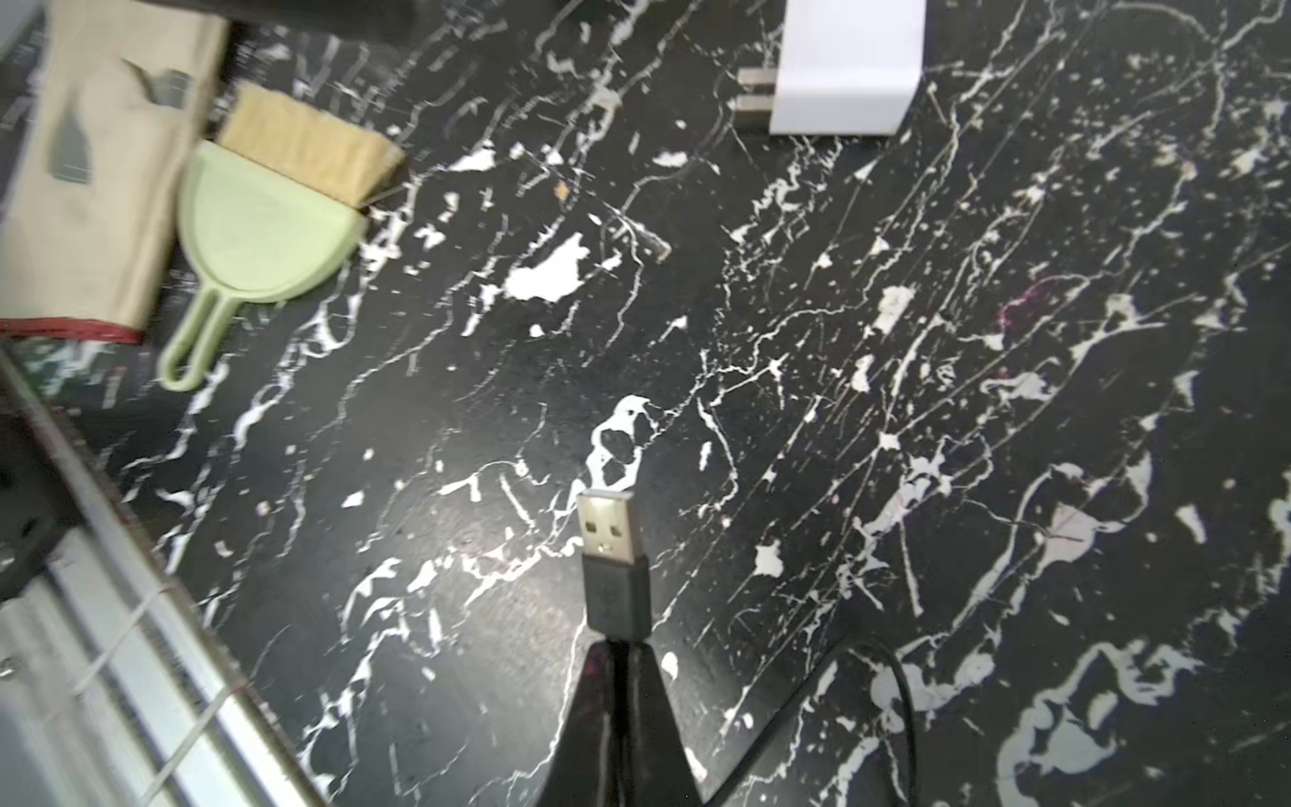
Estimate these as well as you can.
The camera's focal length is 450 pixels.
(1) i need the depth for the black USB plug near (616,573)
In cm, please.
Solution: 9 centimetres
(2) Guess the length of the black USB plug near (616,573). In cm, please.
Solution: 3 centimetres
